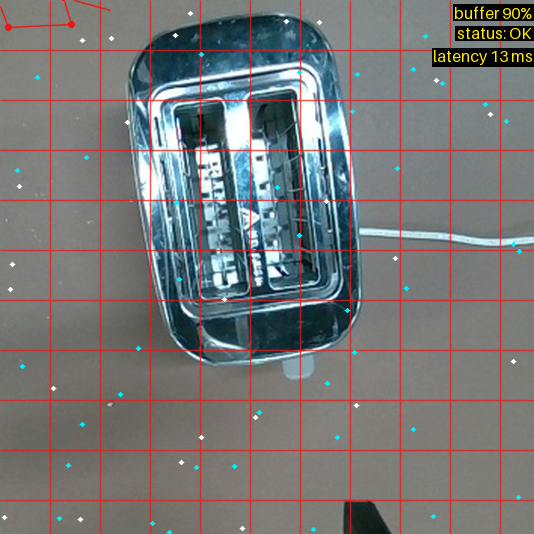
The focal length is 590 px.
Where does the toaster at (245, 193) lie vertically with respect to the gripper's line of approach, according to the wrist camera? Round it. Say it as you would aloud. up: eleven centimetres
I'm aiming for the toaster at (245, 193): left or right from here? right
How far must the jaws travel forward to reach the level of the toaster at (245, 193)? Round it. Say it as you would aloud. twenty-seven centimetres
